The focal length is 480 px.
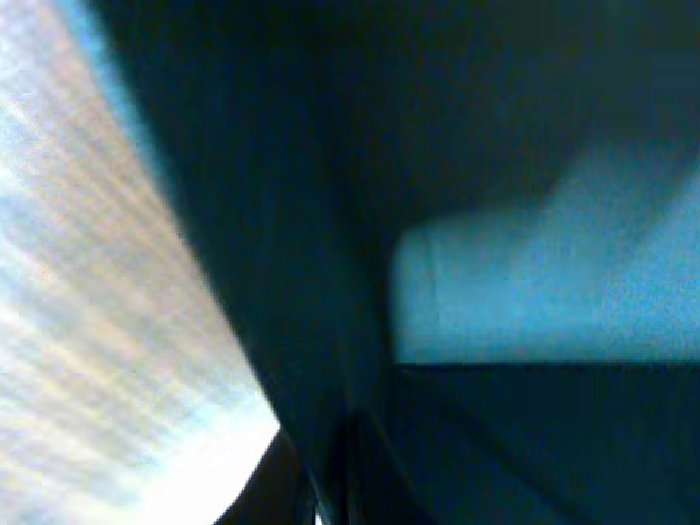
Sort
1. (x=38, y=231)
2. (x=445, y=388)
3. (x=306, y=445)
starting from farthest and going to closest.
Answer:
(x=445, y=388) → (x=38, y=231) → (x=306, y=445)

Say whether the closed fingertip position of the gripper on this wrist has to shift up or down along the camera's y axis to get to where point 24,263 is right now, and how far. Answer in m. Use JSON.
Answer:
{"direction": "up", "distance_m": 0.034}

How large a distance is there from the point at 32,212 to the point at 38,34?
35 mm

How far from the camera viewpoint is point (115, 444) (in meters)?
0.14

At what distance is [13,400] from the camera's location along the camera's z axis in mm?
114

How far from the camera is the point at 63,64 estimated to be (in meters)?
0.09

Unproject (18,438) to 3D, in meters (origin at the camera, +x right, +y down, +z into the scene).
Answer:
(-0.088, 0.047, 0.120)

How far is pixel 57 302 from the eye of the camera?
107 mm

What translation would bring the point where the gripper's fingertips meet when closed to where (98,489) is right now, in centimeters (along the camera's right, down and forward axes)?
(-7.2, 3.6, 4.6)

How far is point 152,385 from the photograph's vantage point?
0.428 ft

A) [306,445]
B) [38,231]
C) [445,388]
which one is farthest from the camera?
[445,388]

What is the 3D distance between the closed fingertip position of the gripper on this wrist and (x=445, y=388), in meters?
0.05

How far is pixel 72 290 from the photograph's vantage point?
107 mm

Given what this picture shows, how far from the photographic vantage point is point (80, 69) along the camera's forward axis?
0.09 m

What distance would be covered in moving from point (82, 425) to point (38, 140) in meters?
0.08

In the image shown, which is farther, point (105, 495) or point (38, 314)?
point (105, 495)

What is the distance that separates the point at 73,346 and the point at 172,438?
4.7 cm

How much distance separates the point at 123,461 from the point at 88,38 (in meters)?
0.12

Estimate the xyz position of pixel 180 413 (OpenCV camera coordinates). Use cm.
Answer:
(-5.2, 4.6, 14.0)

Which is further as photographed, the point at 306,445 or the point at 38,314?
the point at 38,314

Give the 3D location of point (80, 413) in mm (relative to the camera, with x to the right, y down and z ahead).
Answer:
(-73, 41, 125)

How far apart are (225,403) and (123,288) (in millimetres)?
53

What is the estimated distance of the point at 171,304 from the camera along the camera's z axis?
12.1 cm

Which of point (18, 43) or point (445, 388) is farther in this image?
point (445, 388)

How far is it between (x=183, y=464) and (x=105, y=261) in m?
0.08

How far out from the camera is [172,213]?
108 mm

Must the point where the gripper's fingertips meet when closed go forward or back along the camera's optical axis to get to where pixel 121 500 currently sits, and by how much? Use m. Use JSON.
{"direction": "forward", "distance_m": 0.052}
